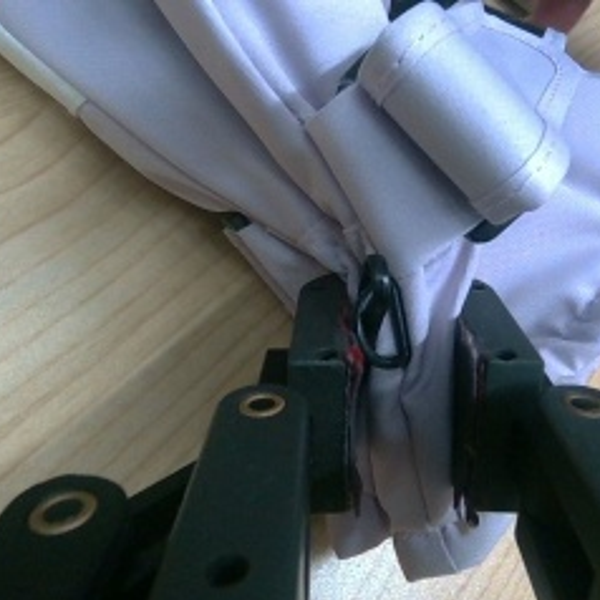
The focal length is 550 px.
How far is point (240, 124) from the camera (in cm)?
9.7
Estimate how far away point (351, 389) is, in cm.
8.1
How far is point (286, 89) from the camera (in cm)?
9.0
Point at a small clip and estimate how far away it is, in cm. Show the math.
Position in the image: (379, 303)
Opposite edges: (383, 258), (383, 366)
Apparent size = 366 − 258 = 108 px
Real size ≈ 1.7 cm
Distance from the camera = focal length × real size / apparent size = 550 × 1.7 / 108 = 8.7 cm
